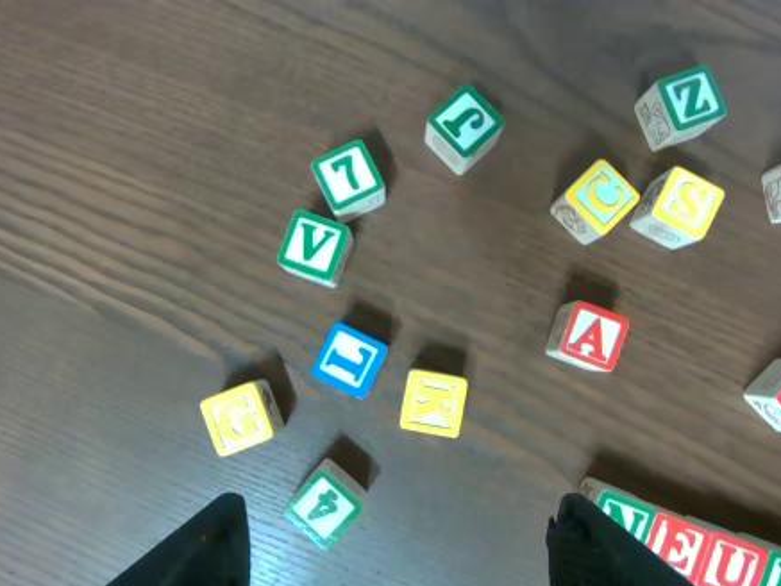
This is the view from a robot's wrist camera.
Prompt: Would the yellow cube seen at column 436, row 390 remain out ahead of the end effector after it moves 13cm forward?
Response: yes

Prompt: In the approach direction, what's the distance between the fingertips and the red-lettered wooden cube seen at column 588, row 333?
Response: 19.2cm

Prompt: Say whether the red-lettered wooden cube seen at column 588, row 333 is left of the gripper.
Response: no

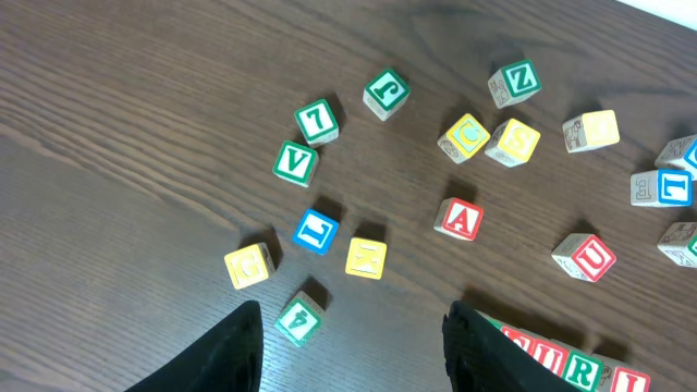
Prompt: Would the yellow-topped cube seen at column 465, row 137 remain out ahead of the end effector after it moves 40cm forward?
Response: no

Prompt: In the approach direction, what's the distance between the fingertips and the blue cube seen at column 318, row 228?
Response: 18.4cm

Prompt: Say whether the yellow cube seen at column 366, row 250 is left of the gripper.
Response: no

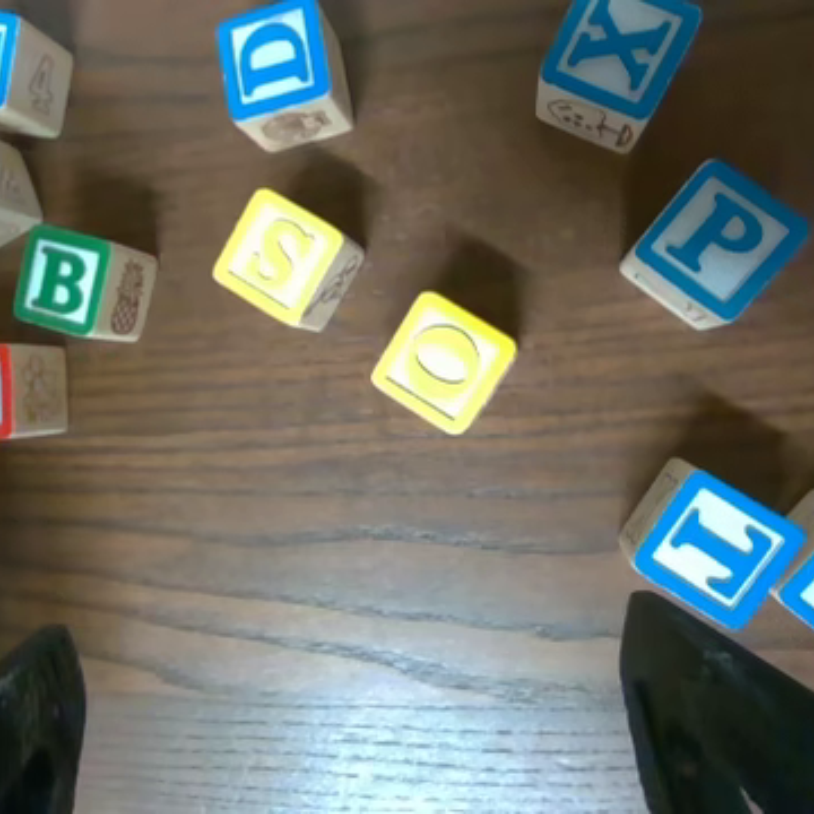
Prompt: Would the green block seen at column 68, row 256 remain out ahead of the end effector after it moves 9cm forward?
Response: yes

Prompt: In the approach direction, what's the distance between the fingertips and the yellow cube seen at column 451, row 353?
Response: 11.2cm

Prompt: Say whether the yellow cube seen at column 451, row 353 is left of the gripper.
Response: no

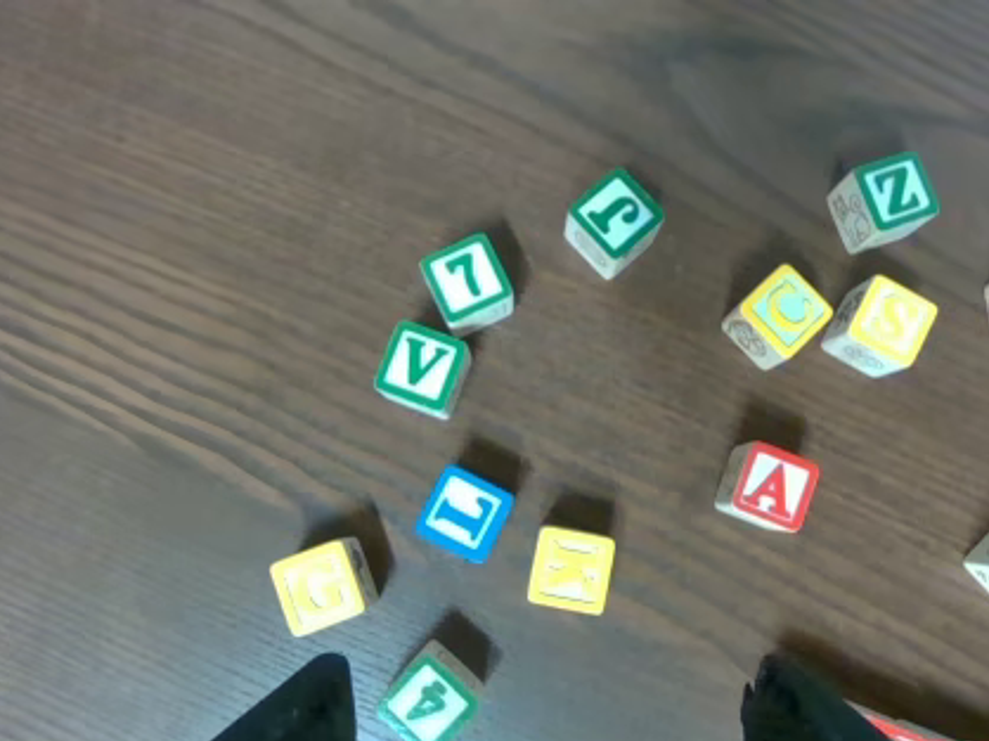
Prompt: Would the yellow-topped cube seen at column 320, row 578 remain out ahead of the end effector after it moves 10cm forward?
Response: yes

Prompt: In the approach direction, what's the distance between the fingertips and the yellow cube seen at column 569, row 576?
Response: 17.5cm

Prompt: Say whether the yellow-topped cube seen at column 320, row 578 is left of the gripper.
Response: yes

